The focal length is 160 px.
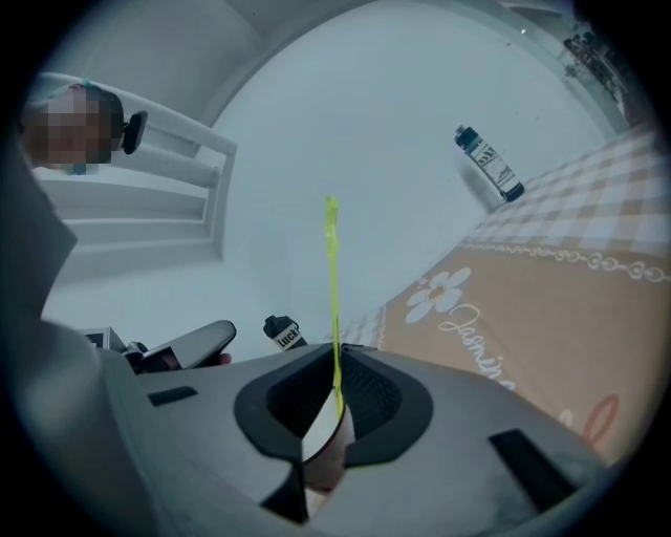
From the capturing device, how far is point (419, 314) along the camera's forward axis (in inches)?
11.91

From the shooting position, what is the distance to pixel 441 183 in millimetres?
443

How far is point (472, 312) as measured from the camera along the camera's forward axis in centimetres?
18.7

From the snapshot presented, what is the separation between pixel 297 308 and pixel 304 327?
0.093m

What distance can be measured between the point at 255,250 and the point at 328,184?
46.0cm

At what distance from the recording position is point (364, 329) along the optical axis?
0.453 m

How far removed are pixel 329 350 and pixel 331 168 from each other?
63.1 cm

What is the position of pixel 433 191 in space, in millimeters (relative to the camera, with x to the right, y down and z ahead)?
(327, -251, 456)

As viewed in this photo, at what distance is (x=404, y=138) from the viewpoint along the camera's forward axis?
18.07 inches

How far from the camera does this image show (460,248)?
0.406 meters

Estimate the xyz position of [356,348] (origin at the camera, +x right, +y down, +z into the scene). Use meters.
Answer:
(0.014, 0.056, 0.100)

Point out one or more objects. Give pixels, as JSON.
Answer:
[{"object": "star stick", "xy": [332, 282]}]

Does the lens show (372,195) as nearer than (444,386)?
No

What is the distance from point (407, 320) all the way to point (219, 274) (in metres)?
0.938

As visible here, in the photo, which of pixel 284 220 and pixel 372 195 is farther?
pixel 284 220

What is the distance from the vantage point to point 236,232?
75.5cm

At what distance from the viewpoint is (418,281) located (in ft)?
1.523
